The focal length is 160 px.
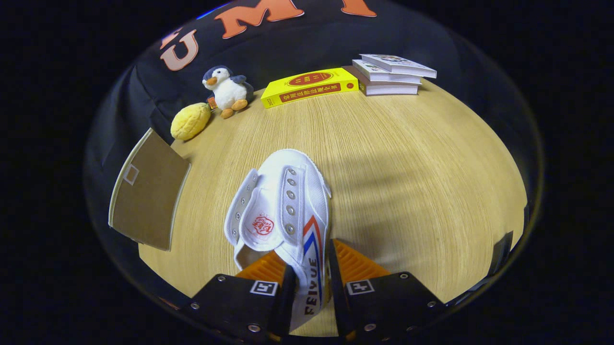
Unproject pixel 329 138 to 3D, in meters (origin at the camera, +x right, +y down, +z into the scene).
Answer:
(0.030, -0.078, 0.256)

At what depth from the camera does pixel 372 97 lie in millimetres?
305

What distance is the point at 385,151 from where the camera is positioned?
0.705ft

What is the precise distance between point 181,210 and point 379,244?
14.84 inches

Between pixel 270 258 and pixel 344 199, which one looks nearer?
pixel 270 258

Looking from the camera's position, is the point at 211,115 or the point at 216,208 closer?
the point at 216,208

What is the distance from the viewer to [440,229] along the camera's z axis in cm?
13.1

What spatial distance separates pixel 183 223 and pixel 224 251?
0.15 m

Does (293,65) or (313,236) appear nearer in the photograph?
(313,236)

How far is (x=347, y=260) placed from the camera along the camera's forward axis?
102 millimetres

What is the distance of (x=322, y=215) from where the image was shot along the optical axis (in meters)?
0.14

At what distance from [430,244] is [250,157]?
324mm

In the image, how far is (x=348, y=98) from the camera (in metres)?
0.32

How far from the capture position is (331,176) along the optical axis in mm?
213

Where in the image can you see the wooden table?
(407, 182)

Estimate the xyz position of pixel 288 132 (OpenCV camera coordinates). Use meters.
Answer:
(-0.047, -0.103, 0.293)

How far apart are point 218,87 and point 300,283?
574 millimetres

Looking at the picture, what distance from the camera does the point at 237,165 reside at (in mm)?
279
